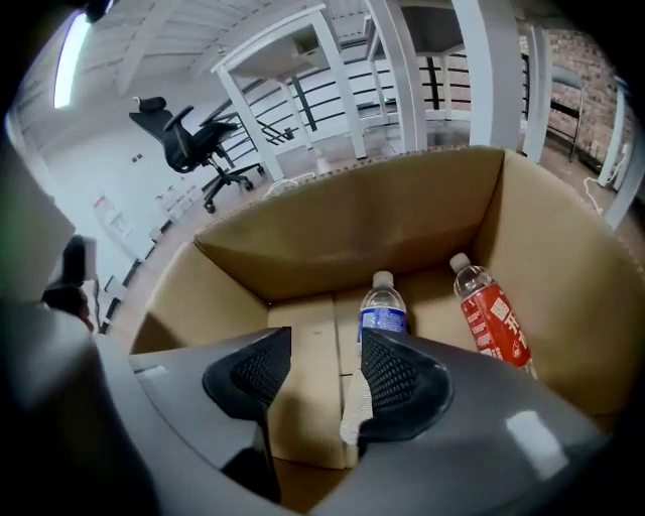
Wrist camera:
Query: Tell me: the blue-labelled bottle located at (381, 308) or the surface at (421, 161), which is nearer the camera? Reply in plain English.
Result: The nearer to the camera, of the blue-labelled bottle located at (381, 308) and the surface at (421, 161), is the surface at (421, 161).
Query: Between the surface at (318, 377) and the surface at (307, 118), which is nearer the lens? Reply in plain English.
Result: The nearer to the camera, of the surface at (307, 118) and the surface at (318, 377), is the surface at (318, 377).
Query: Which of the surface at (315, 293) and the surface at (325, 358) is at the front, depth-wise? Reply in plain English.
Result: Comparing the surface at (315, 293) and the surface at (325, 358), the smaller distance from the camera belongs to the surface at (325, 358).
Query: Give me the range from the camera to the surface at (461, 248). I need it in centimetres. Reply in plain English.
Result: The surface at (461, 248) has a depth from the camera of 19.0 centimeters.
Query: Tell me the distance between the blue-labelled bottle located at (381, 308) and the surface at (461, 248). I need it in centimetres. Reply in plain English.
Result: Measured point to point, the blue-labelled bottle located at (381, 308) and the surface at (461, 248) are 16.6 centimeters apart.
